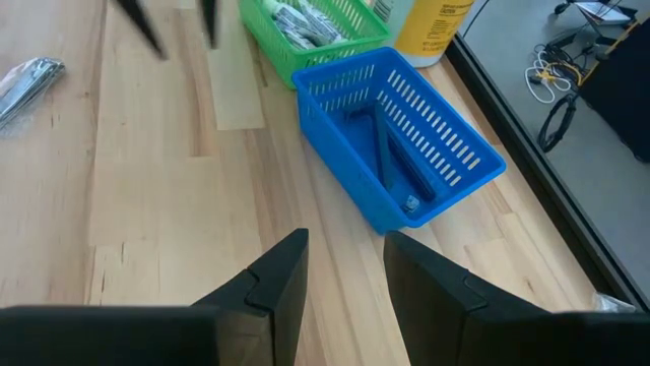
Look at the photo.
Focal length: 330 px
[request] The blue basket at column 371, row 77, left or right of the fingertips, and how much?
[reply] Right by 3.6 cm.
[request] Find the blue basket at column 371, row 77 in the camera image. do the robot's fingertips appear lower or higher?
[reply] Lower.
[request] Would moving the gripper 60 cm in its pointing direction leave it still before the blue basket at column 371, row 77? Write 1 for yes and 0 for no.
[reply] 0
